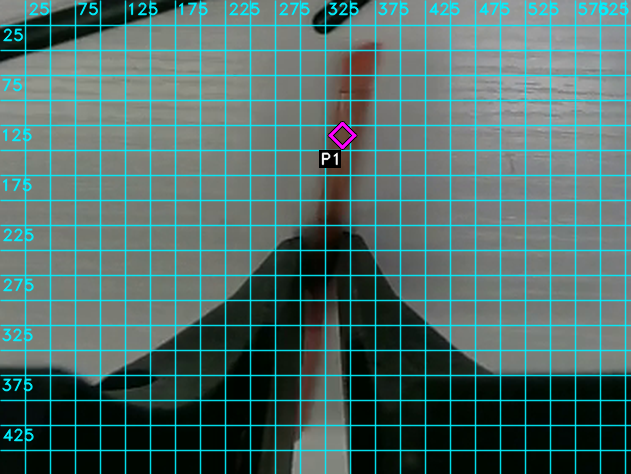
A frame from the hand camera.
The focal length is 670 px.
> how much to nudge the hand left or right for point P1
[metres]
0.005 m to the right
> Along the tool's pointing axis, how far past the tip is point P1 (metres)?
0.011 m
